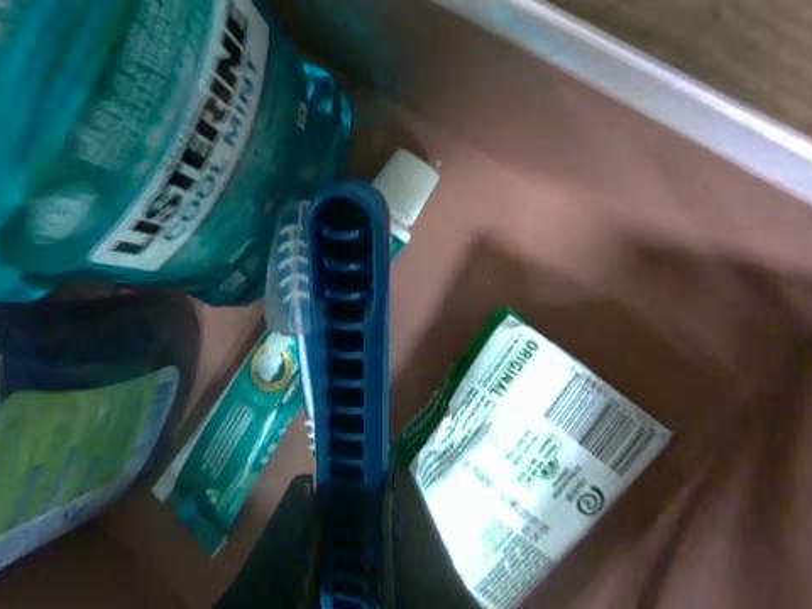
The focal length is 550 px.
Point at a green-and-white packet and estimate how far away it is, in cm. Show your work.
Location: (535, 449)
Edges: (444, 413), (588, 528)
Span in pixels = √((588 - 444)² + (528 - 413)²) = 184 px
Actual span ≈ 4.6 cm
Distance from the camera = focal length · actual span / span in pixels = 550 · 4.6 / 184 = 13.8 cm
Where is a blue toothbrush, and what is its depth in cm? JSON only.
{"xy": [342, 339], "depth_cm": 7.7}
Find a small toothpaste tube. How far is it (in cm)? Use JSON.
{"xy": [249, 430], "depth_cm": 18.2}
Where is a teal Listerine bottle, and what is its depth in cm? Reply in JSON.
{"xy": [114, 153], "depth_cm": 8.4}
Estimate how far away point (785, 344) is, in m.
0.156
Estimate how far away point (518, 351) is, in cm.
14.5
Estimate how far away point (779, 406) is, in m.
0.158
